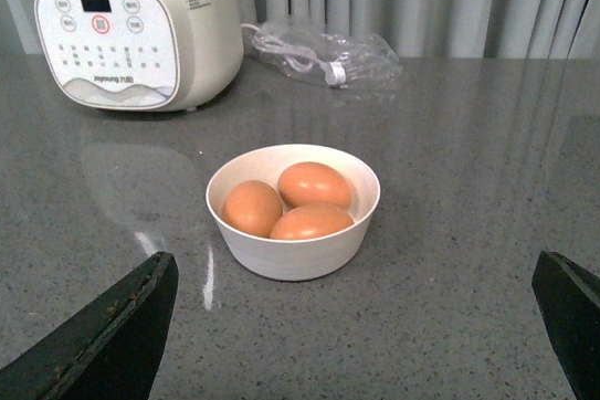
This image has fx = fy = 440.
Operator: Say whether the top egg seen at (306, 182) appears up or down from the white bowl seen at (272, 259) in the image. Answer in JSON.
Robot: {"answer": "up"}
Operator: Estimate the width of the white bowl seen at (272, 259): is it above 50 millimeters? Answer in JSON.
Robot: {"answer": true}
